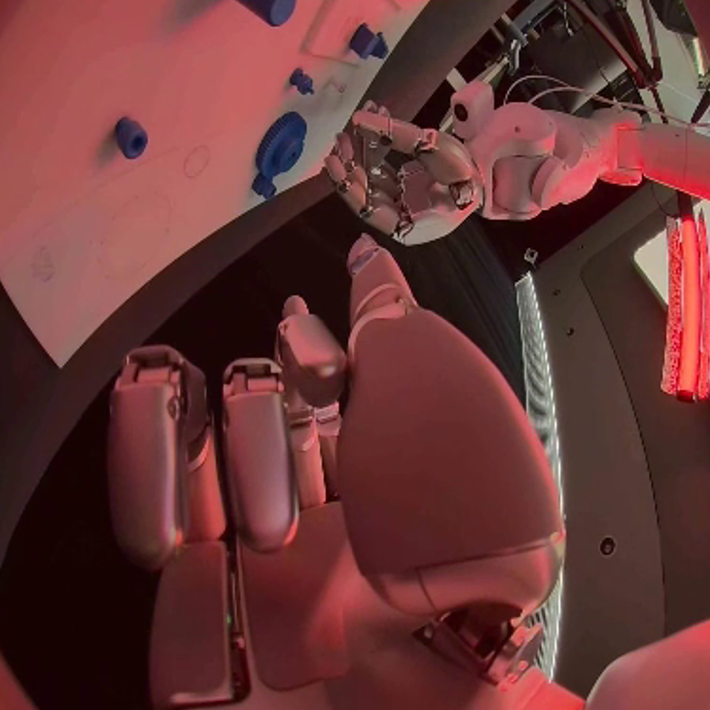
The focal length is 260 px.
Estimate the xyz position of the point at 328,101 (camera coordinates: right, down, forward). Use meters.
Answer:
(-0.033, -0.233, 0.237)

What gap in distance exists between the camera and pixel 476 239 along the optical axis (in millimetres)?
2135

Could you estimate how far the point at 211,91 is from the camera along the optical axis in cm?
11.4

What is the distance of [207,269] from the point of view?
0.966ft

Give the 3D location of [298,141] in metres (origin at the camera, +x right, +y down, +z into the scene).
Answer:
(-0.061, -0.178, 0.227)

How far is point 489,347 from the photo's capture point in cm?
159.8

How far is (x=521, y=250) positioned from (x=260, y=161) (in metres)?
3.50

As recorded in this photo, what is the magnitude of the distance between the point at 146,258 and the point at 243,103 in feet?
0.43

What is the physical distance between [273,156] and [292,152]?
0.95 inches

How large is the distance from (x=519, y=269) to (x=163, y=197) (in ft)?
11.88

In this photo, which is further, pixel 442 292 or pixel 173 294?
pixel 442 292

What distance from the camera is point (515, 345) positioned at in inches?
83.40

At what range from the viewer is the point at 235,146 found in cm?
17.8

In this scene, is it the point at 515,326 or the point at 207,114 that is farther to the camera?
the point at 515,326

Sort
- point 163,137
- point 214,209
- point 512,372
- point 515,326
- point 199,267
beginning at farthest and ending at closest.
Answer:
1. point 515,326
2. point 512,372
3. point 199,267
4. point 214,209
5. point 163,137

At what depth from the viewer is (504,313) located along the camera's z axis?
2.11m

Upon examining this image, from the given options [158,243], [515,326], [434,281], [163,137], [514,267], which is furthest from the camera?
[514,267]

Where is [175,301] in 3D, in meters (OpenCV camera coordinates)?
(-0.219, -0.050, 0.264)

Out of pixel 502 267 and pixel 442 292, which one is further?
pixel 502 267

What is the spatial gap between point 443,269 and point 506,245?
1.98 meters

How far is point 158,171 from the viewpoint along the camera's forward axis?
12.4cm

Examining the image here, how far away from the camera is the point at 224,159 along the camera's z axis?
179 millimetres

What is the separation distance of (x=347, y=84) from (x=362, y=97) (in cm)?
7.0
